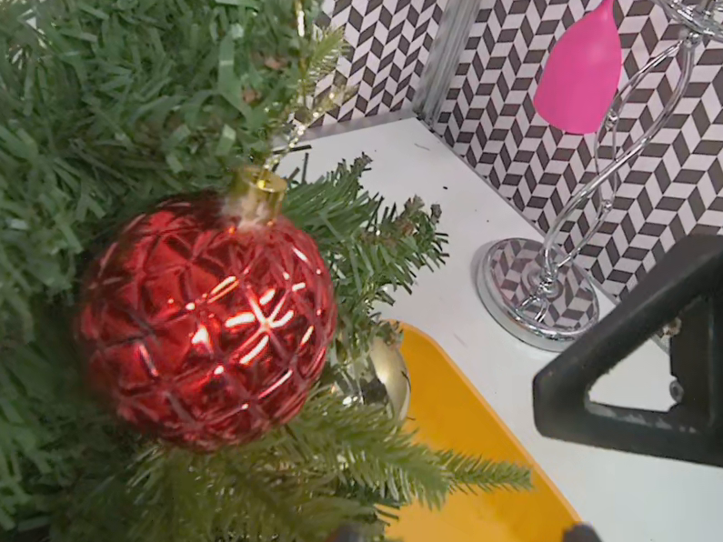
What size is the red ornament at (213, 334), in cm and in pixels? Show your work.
True size: about 5.0 cm
Opposite edges: (153, 212), (263, 433)
Size in the image = sqrt((263 - 153)^2 + (433 - 212)^2) = 247 px
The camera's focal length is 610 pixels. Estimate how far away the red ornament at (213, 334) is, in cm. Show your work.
Distance = focal length * true size / size in the image = 610 * 5.0 / 247 = 12.3 cm
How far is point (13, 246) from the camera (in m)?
0.12
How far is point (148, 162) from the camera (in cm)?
13.2
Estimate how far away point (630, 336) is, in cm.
17.7
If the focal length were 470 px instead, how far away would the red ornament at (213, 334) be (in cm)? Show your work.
Distance = focal length * true size / size in the image = 470 * 5.0 / 247 = 9.5 cm
